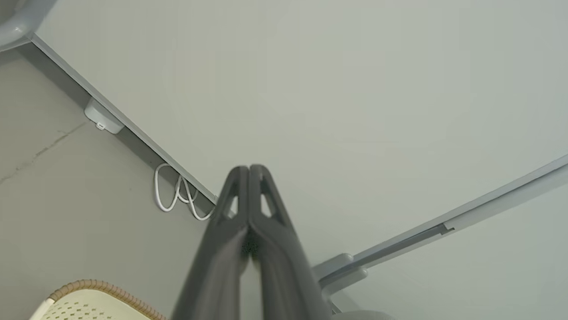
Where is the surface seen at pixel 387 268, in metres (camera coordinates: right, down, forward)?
(0.309, 0.324, 1.004)

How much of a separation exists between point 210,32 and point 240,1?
0.283ft

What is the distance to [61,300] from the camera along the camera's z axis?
1.272ft

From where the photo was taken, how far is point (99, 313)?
441mm

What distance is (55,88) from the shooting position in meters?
0.721

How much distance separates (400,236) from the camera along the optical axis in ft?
3.054

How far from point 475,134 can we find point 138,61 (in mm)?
765

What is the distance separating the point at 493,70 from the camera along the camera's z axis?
0.679 meters

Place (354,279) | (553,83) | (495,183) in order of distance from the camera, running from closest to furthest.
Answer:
(553,83) → (495,183) → (354,279)

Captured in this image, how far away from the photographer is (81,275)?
0.552 m

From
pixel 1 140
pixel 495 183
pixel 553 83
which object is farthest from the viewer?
pixel 495 183

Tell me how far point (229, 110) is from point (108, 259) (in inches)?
15.73

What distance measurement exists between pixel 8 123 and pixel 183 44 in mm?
377

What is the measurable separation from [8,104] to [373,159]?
80.4cm

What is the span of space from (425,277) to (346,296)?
0.250 m

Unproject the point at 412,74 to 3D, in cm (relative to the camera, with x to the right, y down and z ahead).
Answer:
(26.3, -17.7, 68.5)

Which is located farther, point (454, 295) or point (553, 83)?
point (454, 295)

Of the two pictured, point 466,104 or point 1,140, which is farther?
point 466,104

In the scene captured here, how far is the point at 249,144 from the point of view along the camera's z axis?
0.784 meters

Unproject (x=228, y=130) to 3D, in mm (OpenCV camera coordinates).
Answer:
(-132, -72, 765)

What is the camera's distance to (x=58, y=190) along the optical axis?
0.600 meters

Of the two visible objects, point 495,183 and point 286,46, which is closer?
point 286,46

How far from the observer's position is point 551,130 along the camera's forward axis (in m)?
0.747
